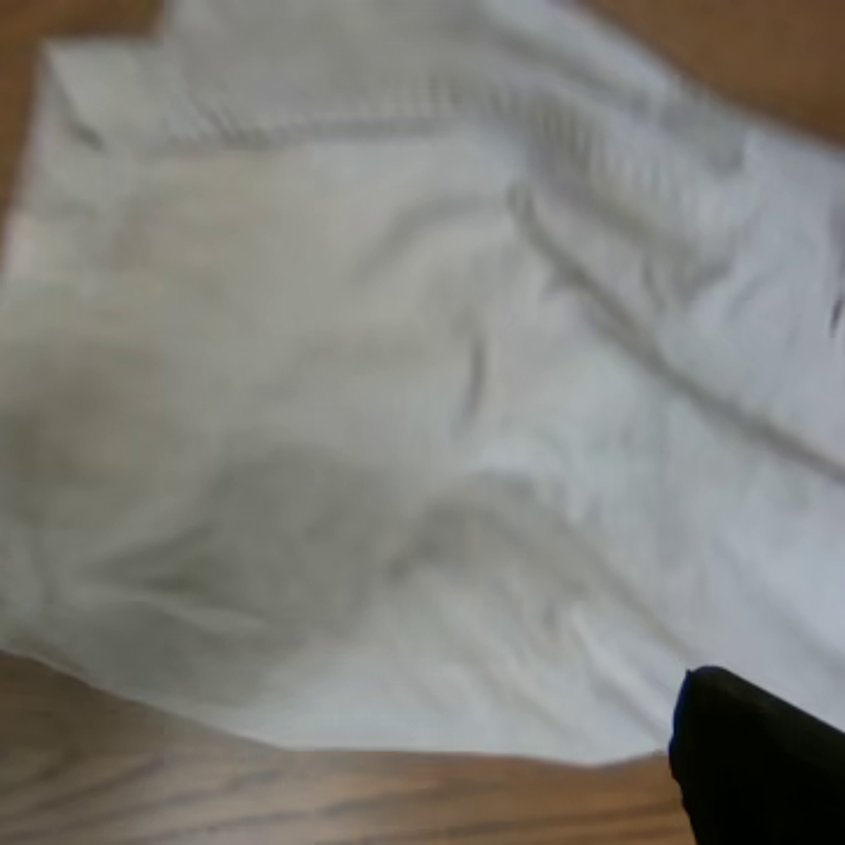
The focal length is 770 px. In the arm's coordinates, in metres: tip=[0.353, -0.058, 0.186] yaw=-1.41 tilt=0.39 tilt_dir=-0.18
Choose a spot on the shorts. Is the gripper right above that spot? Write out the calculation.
Shorts: at (505, 423)
Spot straight below the gripper: (243, 466)
Gap right in the picture ≈ 0.104 m
Gap up in the picture ≈ 0.016 m
Picture right, in the arm's axes = (cos(yaw), sin(yaw)) = (cos(-1.41), sin(-1.41)) = (0.160, -0.987)
Picture up, in the arm's axes = (-sin(yaw), cos(yaw)) = (0.987, 0.160)
Move = gap right · picture right + gap up · picture up = 0.104 · (0.160, -0.987) + 0.016 · (0.987, 0.160) = (0.032, -0.100) m
Goal = tip + move = (0.353, -0.058) + (0.032, -0.100) = (0.385, -0.158) m
Length of the move = √(0.032² + (-0.100)²) = 0.105 m
Lined up (within 0.02 m)? 0.105 ≥ 0.02, so no
